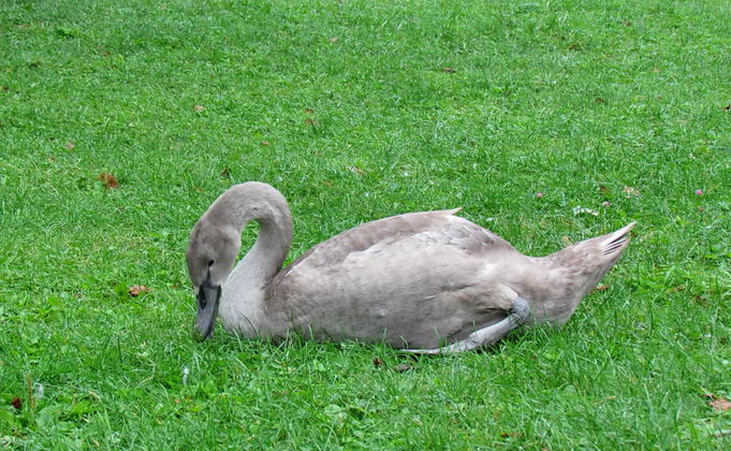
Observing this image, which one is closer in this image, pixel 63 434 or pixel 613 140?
pixel 63 434

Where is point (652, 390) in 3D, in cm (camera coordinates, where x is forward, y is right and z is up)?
(365, 118, -68)

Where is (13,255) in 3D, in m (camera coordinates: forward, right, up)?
(6.14, -2.44, -0.20)

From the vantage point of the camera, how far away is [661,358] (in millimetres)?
4026

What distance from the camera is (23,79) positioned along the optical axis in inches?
402

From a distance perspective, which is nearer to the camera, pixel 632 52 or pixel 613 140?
pixel 613 140

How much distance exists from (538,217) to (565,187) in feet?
2.17

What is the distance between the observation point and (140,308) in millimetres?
5449

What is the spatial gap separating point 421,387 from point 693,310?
5.69ft

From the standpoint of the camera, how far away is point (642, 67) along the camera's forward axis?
11.1 metres

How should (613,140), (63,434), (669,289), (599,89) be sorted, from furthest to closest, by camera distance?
1. (599,89)
2. (613,140)
3. (669,289)
4. (63,434)

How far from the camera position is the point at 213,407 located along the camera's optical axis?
3.90 metres

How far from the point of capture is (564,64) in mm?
11070

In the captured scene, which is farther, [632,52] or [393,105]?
[632,52]

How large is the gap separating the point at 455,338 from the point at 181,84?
21.7 feet

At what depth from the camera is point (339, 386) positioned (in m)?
4.08

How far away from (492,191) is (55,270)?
3.36m

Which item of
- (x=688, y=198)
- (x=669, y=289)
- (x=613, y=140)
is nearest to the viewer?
(x=669, y=289)

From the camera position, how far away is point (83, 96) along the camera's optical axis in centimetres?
984

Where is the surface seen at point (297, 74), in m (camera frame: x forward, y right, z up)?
(10.70, -0.82, 1.82)

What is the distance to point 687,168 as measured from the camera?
751 cm

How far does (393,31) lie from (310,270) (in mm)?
8032

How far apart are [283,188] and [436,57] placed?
14.9 ft
